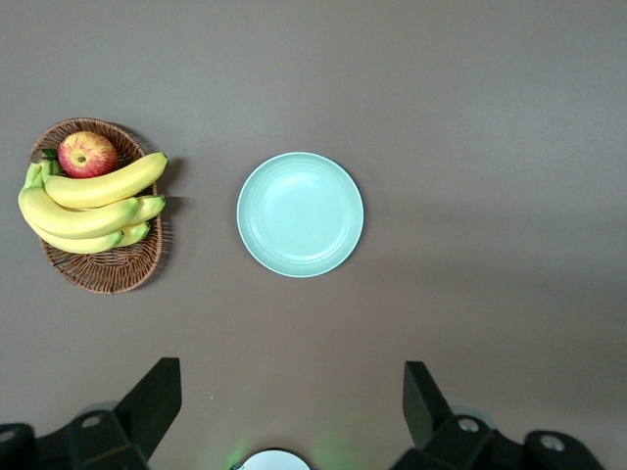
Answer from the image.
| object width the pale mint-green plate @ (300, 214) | 20.1 centimeters. |
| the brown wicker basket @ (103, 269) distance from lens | 63.8 centimeters. |
